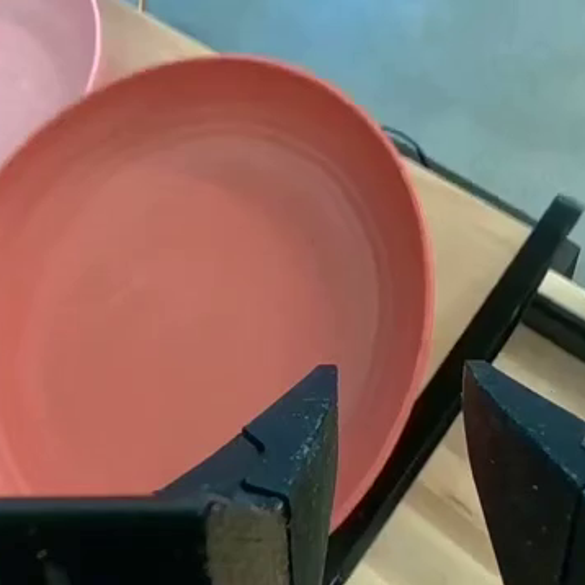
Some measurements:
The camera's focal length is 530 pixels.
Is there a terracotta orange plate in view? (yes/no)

yes

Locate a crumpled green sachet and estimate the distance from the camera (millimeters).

I don't see the crumpled green sachet anywhere in the frame.

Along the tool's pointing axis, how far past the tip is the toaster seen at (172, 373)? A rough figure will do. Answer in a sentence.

This image doesn't seem to have a toaster in it.

